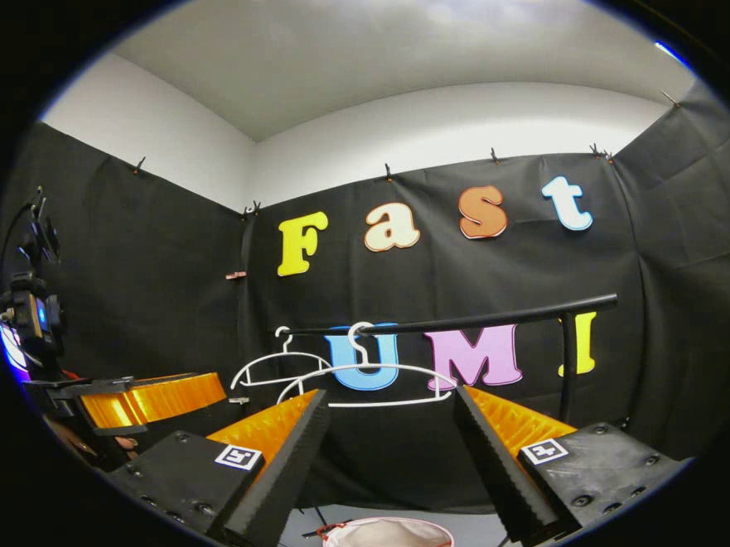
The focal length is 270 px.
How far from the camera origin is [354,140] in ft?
5.576

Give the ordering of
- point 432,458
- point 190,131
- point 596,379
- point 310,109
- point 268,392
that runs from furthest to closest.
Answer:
1. point 310,109
2. point 190,131
3. point 268,392
4. point 432,458
5. point 596,379

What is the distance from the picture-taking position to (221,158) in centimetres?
169.5

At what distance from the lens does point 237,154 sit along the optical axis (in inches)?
73.24

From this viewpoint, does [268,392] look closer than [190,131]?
Yes

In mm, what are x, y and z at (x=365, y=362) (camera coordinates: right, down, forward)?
(-1, 200, 494)

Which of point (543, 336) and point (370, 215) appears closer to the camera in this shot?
point (543, 336)

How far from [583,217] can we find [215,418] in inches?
72.93

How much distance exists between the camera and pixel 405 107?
65.14 inches

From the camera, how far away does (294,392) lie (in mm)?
1029

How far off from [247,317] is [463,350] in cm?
95.8

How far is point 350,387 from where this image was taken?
0.943m

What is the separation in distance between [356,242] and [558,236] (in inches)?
32.56

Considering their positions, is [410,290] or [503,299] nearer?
[503,299]

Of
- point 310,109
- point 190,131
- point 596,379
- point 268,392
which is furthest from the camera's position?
point 310,109

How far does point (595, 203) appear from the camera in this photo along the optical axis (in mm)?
770

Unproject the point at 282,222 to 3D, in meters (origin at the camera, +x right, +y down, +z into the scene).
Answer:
(-0.415, -0.288, 1.250)

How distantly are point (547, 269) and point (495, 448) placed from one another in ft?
3.147

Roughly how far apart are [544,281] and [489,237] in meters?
0.288

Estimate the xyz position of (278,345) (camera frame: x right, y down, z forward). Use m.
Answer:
(-0.385, 0.359, 1.086)

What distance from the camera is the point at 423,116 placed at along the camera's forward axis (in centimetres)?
156.8

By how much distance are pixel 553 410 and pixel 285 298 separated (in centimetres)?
121.9

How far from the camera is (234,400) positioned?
977 mm
